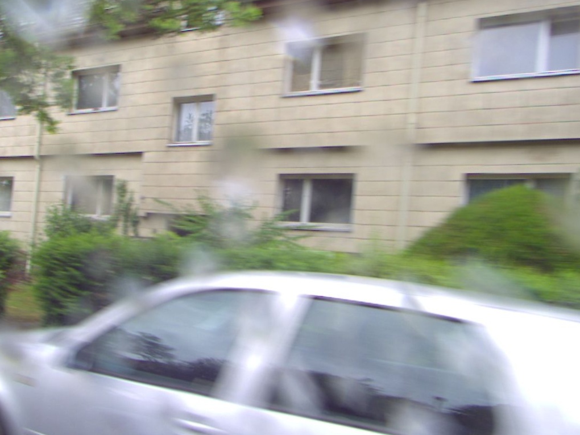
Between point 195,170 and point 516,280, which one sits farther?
point 195,170

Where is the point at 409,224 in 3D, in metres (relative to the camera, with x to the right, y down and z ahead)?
(2.17, 0.15, 11.02)

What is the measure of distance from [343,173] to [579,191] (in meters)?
3.94

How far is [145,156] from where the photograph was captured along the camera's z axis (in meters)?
13.2

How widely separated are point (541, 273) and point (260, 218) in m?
6.59

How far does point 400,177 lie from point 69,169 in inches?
330

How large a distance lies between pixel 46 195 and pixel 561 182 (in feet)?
38.3

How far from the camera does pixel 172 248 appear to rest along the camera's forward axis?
22.3 ft

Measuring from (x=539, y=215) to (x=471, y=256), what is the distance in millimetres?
911

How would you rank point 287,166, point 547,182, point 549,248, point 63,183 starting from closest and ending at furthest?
1. point 549,248
2. point 547,182
3. point 287,166
4. point 63,183

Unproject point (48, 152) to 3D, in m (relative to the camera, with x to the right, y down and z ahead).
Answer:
(-6.38, -1.69, 14.33)

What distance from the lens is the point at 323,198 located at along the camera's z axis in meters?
16.5

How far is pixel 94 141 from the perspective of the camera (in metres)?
13.8

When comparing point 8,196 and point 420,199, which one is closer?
point 420,199

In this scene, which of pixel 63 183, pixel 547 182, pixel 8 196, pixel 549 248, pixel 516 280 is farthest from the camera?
pixel 8 196

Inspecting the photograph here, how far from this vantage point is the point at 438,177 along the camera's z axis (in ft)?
36.0

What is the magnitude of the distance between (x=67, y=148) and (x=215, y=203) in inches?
241

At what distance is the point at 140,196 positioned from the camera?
13.1 meters

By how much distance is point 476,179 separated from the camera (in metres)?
11.1

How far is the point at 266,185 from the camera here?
39.9 ft

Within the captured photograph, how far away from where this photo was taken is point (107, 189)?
55.8 ft

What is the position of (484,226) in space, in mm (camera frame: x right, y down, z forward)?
(2201, 118, 6992)

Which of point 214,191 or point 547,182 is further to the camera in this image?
point 214,191
